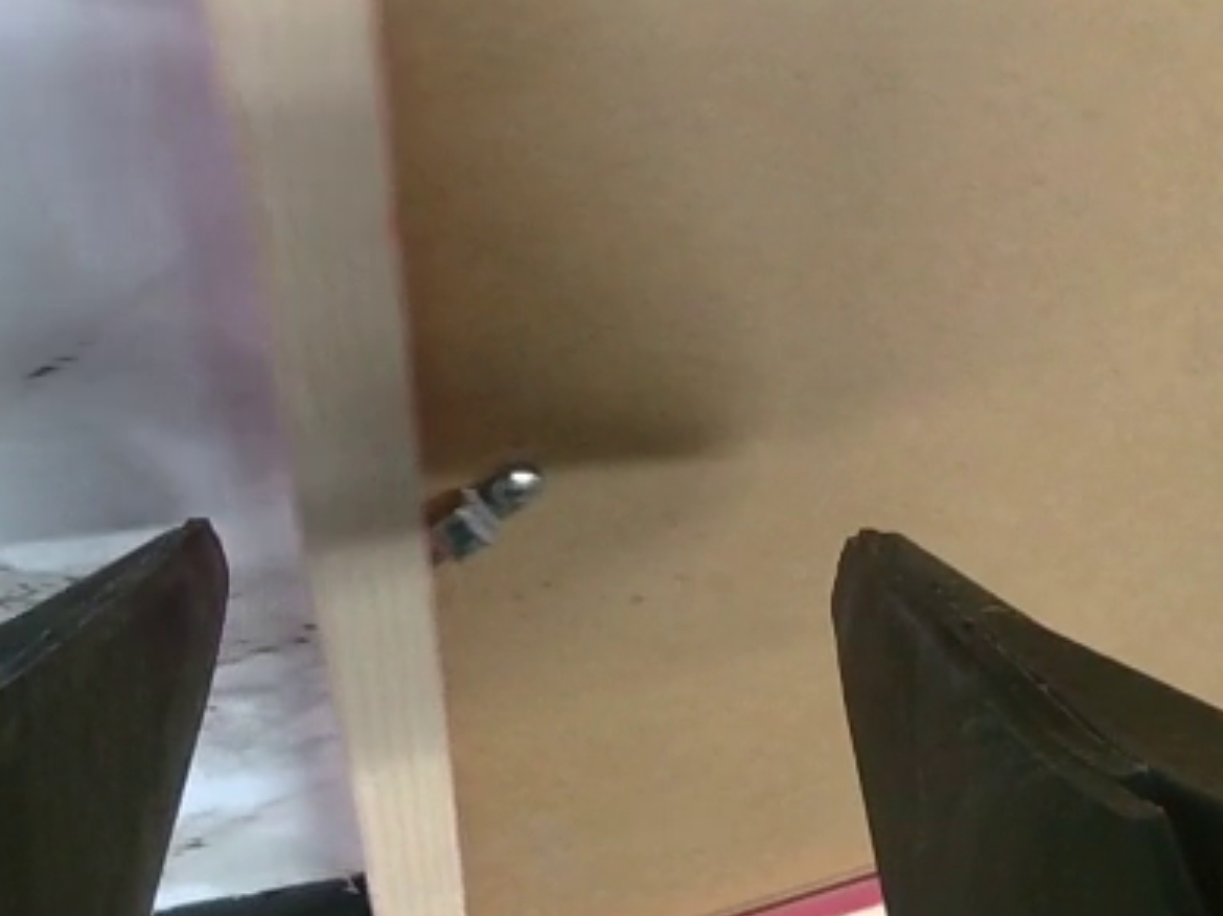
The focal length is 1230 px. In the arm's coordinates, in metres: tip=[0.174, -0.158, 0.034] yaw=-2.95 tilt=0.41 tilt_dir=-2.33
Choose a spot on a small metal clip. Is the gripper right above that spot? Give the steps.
Small metal clip: at (465, 519)
Going straight down, the gripper lands at: (502, 489)
Offset right in the picture ≈ -0.005 m
Offset up in the picture ≈ -0.002 m
Picture right, in the arm's axes = (cos(yaw), sin(yaw)) = (cos(-2.95), sin(-2.95)) = (-0.982, -0.190)
Picture up, in the arm's axes = (-sin(yaw), cos(yaw)) = (0.190, -0.982)
Move = offset right · picture right + offset up · picture up = -0.005 · (-0.982, -0.190) + (-0.002) · (0.190, -0.982) = (0.005, 0.003) m
Goal = tip + move = (0.174, -0.158) + (0.005, 0.003) = (0.179, -0.155) m
Distance to move = √(0.005² + 0.003²) = 0.006 m
Lined up (within 0.02 m)? 0.006 < 0.02, so yes
